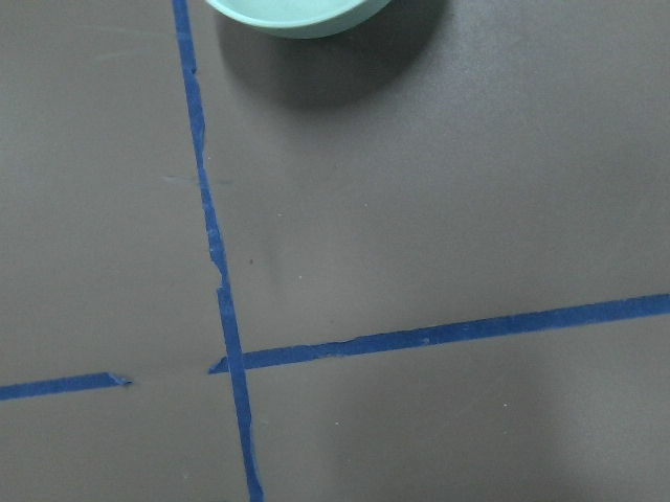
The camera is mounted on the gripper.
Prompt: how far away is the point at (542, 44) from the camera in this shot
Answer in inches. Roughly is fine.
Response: approximately 10 in

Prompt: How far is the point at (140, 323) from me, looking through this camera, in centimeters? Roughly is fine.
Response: approximately 30 cm

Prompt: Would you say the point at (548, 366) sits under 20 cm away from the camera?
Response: no

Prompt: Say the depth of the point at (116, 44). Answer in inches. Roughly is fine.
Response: approximately 12 in

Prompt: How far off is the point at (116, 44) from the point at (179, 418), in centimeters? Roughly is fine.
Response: approximately 24 cm

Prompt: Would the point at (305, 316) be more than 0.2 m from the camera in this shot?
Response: yes

